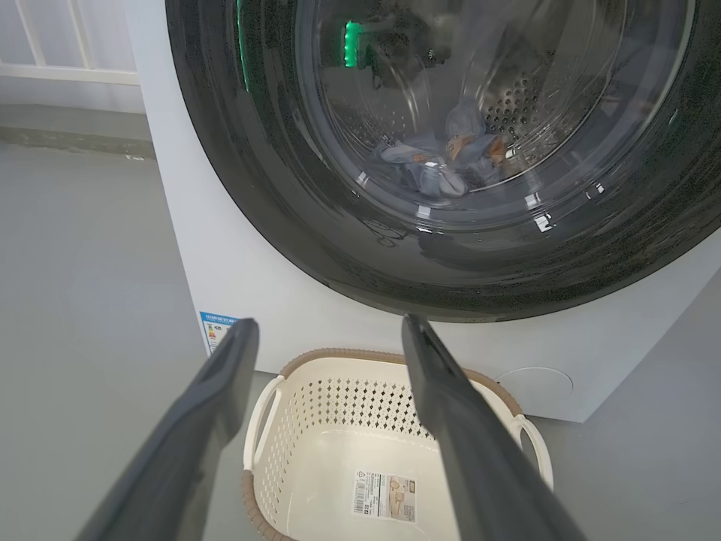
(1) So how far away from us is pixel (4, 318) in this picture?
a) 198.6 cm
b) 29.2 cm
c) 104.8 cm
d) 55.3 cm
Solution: d) 55.3 cm
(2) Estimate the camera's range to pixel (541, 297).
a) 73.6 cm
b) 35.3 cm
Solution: b) 35.3 cm
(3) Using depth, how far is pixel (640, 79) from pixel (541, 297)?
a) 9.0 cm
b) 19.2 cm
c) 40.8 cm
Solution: b) 19.2 cm
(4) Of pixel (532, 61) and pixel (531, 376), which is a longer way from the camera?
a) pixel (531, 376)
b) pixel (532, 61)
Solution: a) pixel (531, 376)
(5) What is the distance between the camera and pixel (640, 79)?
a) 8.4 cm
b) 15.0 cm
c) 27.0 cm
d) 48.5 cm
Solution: c) 27.0 cm
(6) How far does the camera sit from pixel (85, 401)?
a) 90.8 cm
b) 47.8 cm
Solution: b) 47.8 cm
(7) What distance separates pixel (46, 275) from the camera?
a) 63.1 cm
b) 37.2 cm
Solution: a) 63.1 cm
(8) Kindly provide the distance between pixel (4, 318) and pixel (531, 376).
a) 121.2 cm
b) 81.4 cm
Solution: b) 81.4 cm
